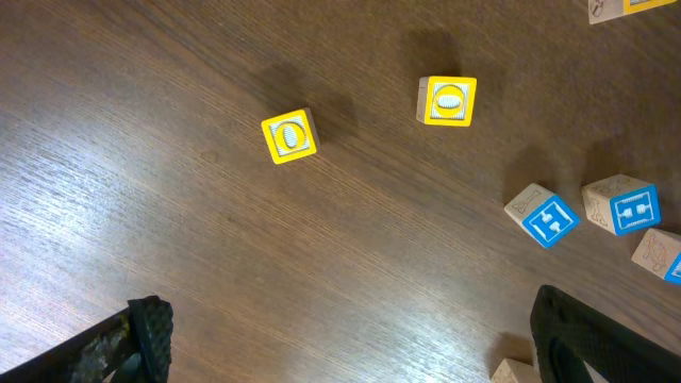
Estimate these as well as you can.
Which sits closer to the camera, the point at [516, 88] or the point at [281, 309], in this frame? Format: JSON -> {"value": "point at [516, 88]"}
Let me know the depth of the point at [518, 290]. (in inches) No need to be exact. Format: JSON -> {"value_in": 11}
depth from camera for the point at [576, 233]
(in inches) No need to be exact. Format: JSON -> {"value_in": 11}
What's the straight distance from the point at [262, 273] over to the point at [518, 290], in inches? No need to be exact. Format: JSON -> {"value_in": 9}
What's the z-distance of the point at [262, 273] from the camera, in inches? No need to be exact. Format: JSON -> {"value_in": 12}
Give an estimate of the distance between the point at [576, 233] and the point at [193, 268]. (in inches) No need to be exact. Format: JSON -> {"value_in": 12}
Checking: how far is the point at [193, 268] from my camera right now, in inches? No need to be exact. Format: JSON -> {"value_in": 12}
